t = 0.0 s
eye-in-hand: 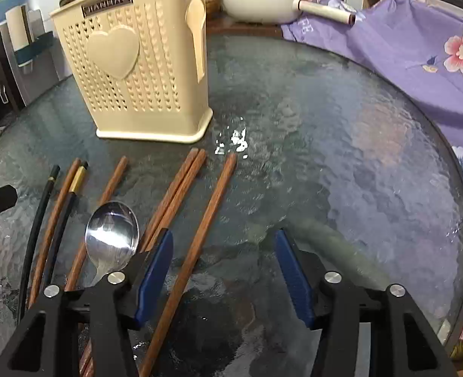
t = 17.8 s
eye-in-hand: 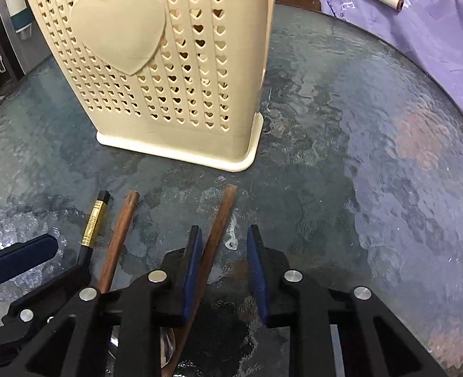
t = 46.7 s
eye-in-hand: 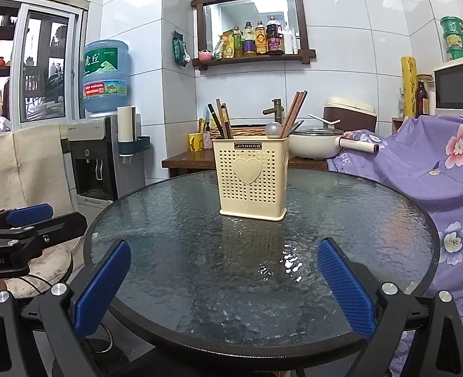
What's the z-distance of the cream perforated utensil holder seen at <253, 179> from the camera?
It's about 43.7 centimeters away.
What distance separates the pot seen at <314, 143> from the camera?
92.8 centimeters.
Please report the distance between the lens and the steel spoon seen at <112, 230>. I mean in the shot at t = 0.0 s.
It's roughly 13.4 centimeters from the lens.
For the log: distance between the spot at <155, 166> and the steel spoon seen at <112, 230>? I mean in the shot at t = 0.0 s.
Approximately 8.4 centimeters.
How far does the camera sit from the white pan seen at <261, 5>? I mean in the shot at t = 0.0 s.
It's 53.7 centimeters away.
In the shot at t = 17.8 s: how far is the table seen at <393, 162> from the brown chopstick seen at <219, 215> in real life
approx 15.2 centimeters
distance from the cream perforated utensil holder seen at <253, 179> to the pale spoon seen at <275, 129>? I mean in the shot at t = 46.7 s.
Straight line: 11.6 centimeters.
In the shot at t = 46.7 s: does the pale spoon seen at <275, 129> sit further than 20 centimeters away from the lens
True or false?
True
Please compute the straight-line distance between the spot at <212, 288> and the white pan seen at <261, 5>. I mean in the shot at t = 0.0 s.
It's about 73.6 centimeters.
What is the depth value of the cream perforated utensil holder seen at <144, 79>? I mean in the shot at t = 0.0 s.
That's 17.4 centimeters.
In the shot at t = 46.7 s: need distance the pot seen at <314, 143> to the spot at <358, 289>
My estimate is 93.2 centimeters.
